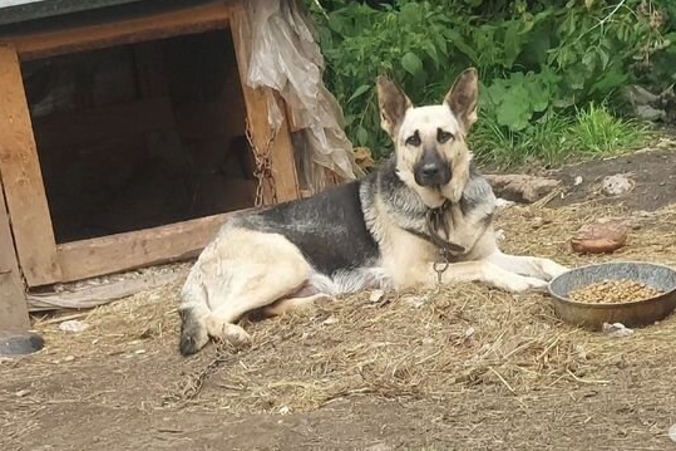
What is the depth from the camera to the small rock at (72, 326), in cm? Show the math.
Opposite edges: (58, 326), (89, 326)
Physical size parallel to the image plane ≈ 15.3 cm
Size in the image = 89 − 58 = 31 px
Focal length ≈ 1260 px
Distance = focal length × physical size / size in the image = 1260 × 15.3 / 31 = 621.9 cm
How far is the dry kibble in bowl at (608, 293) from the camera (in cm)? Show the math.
Opposite edges: (568, 293), (660, 293)
Physical size parallel to the image plane ≈ 38.9 cm
Size in the image = 660 − 568 = 92 px
Distance = focal length × physical size / size in the image = 1260 × 38.9 / 92 = 532.8 cm
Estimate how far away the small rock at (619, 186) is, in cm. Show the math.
Opposite edges: (601, 188), (634, 182)
Physical size parallel to the image plane ≈ 19.5 cm
Size in the image = √((634 − 601)² + (188 − 182)²) = 34 px
Distance = focal length × physical size / size in the image = 1260 × 19.5 / 34 = 722.6 cm
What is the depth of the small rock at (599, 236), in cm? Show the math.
Opposite edges: (570, 240), (628, 237)
Physical size parallel to the image plane ≈ 28.7 cm
Size in the image = √((628 − 570)² + (240 − 237)²) = 58 px
Distance = focal length × physical size / size in the image = 1260 × 28.7 / 58 = 623.5 cm
